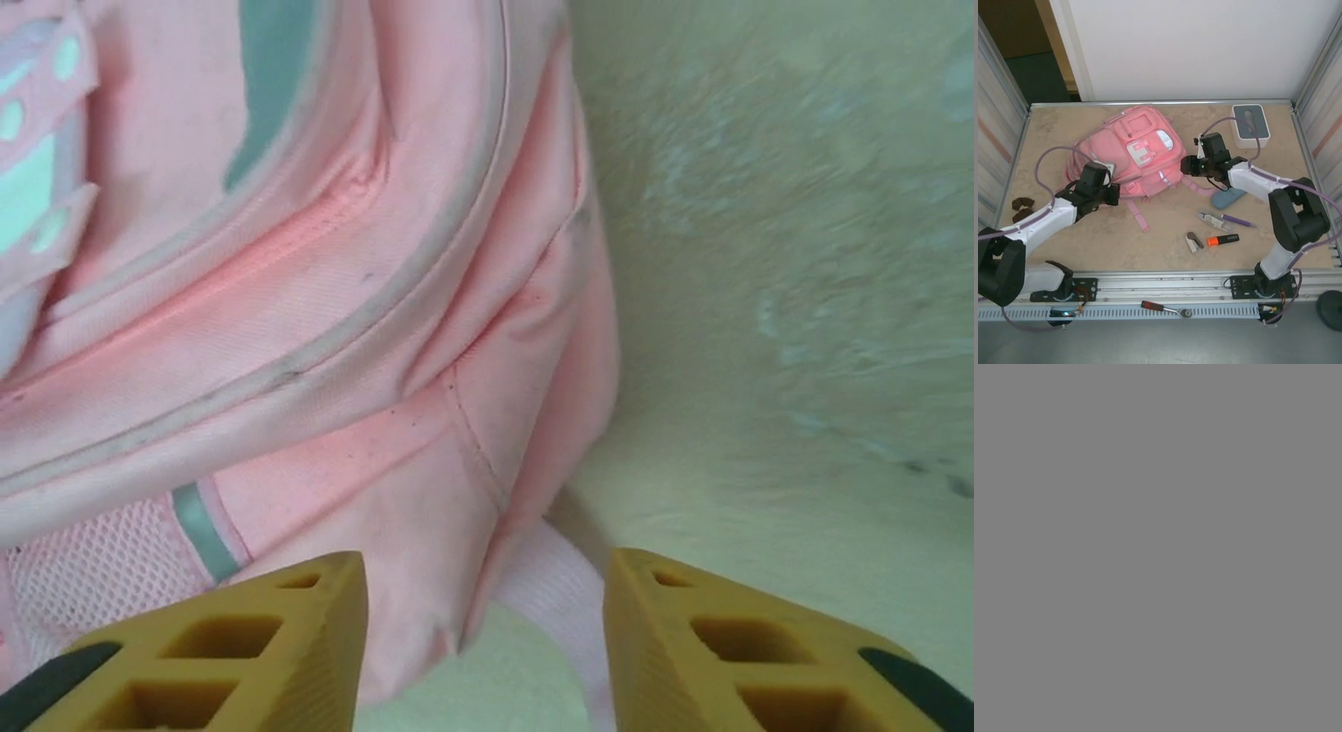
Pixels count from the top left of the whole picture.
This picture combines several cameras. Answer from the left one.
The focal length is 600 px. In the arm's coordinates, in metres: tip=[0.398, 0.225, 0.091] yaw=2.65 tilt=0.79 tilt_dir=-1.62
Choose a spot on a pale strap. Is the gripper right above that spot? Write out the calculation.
Pale strap: at (555, 603)
Where the gripper would land: (605, 547)
Offset right in the picture ≈ -0.013 m
Offset up in the picture ≈ -0.015 m
Picture right, in the arm's axes = (cos(yaw), sin(yaw)) = (cos(2.65), sin(2.65)) = (-0.882, 0.472)
Picture up, in the arm's axes = (-sin(yaw), cos(yaw)) = (-0.472, -0.882)
Move = offset right * picture right + offset up * picture up = -0.013 * (-0.882, 0.472) + (-0.015) * (-0.472, -0.882) = (0.019, 0.007) m
Target = tip + move = (0.398, 0.225) + (0.019, 0.007) = (0.417, 0.232) m
Length of the move = sqrt(0.019^2 + 0.007^2) = 0.02025 m
Lined up (within 0.02 m)? 0.02025 >= 0.02, so no
